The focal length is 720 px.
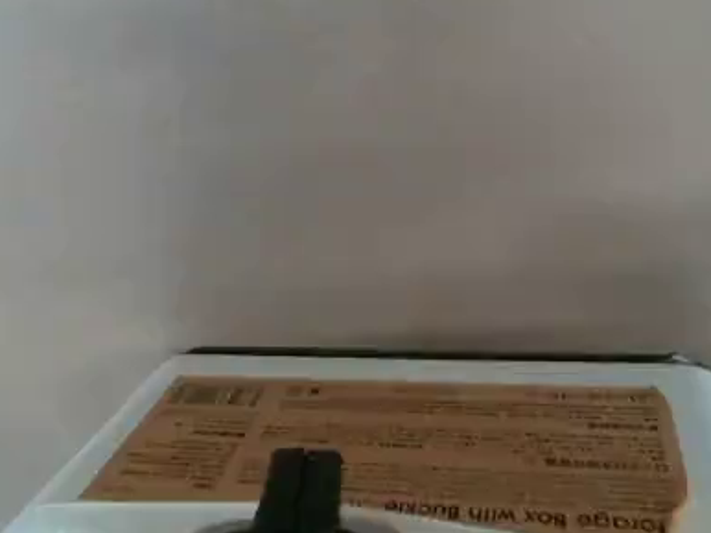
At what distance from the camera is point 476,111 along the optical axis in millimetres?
203

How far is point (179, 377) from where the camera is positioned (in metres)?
0.24

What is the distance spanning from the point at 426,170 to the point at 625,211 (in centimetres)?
5.9

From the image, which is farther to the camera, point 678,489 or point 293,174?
point 293,174

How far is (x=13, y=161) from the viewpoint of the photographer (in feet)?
0.82

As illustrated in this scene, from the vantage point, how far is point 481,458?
0.616ft

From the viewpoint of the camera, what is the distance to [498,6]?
188 millimetres

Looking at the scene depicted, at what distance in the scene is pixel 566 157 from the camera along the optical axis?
0.20m

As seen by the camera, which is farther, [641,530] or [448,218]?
[448,218]

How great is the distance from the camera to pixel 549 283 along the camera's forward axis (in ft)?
0.73

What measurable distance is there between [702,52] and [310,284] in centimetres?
13.7

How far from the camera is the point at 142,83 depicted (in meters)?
0.23

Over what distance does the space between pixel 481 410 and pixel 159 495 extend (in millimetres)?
91

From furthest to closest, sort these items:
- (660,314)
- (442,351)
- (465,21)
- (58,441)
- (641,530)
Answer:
(58,441) → (442,351) → (660,314) → (465,21) → (641,530)

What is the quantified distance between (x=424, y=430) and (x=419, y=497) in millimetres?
27

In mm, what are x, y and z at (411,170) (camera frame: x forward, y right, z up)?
(216, 17, 29)

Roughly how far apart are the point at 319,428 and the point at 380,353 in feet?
0.16

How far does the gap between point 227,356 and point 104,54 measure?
11.0 centimetres

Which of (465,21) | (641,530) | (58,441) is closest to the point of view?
(641,530)

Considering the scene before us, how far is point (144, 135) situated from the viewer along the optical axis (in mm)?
233

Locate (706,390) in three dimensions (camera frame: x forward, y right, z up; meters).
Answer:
(0.209, 0.102, -0.036)

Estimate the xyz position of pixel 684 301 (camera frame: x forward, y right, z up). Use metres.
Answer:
(0.215, 0.099, -0.010)

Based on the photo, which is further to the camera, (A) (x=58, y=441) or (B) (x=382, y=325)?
(A) (x=58, y=441)
